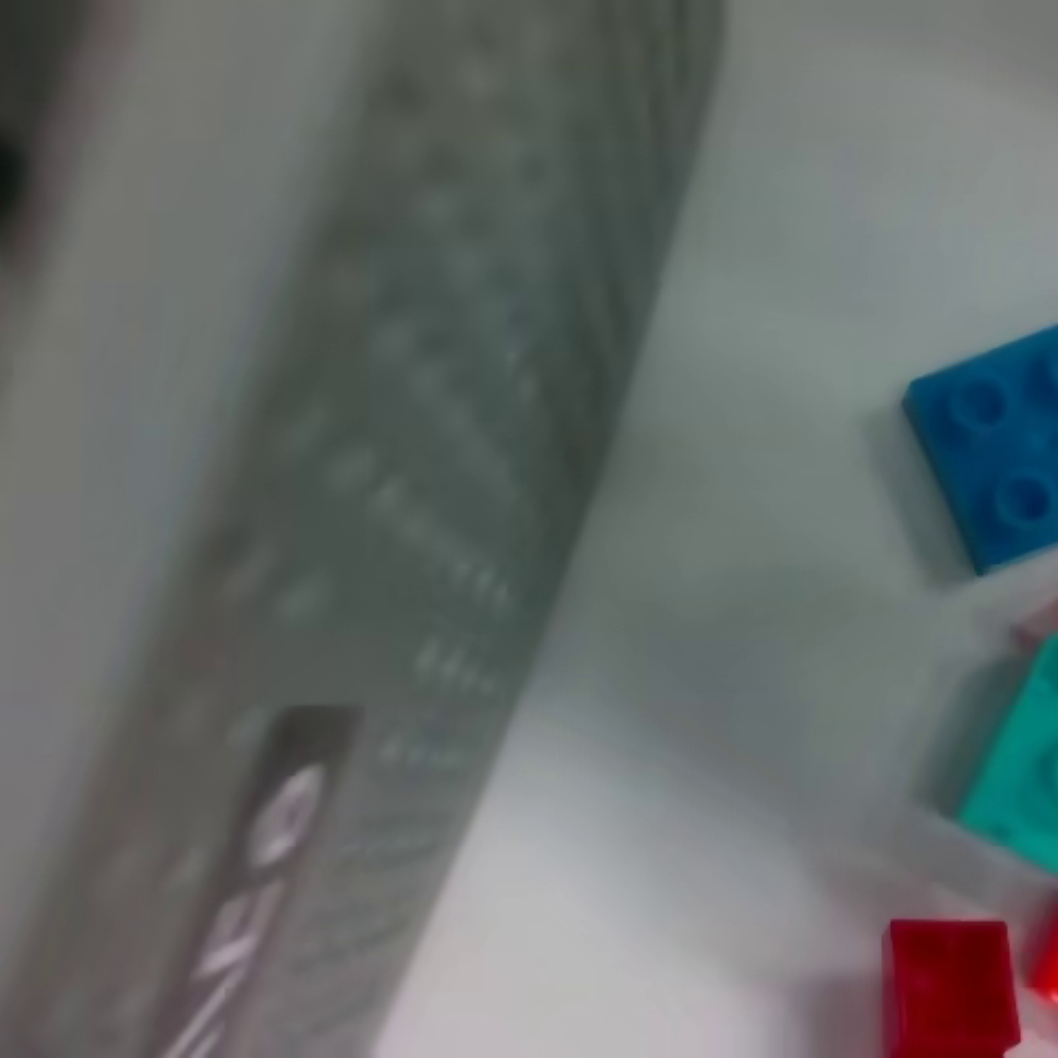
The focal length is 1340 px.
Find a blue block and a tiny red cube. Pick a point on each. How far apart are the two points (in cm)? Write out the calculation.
Blue block: at (1041, 446), depth ≈ 19.9 cm
Tiny red cube: at (953, 981), depth ≈ 19.0 cm
Gap in the image plane ≈ 7.8 cm
Depth gap = 19.9 - 19.0 = 0.9 cm
Straight-line distance = sqrt(gap in the image plane^2 + depth gap^2) = sqrt(7.8^2 + 0.9^2) = 7.9 cm
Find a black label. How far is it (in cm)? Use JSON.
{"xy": [311, 737], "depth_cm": 10.7}
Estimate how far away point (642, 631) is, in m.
0.21
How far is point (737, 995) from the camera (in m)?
0.20
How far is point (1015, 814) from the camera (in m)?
0.19
